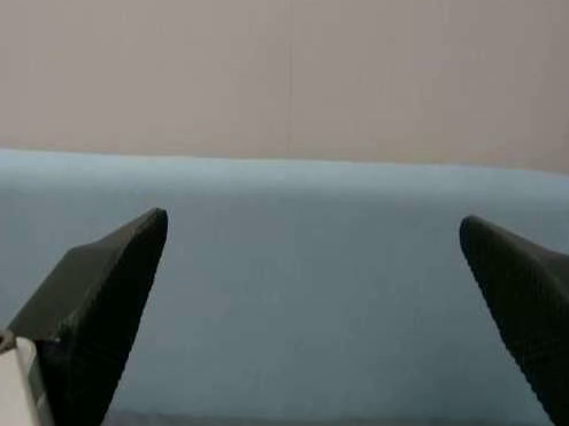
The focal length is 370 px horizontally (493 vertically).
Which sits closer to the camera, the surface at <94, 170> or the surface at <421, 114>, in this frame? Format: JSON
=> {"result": "surface at <94, 170>"}
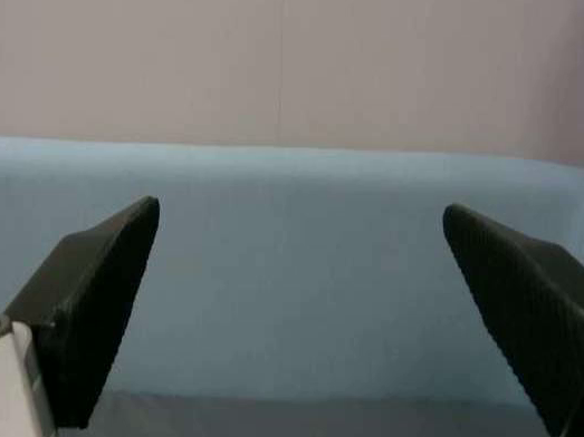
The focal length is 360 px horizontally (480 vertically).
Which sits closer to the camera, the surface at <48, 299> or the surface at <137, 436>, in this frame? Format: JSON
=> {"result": "surface at <48, 299>"}
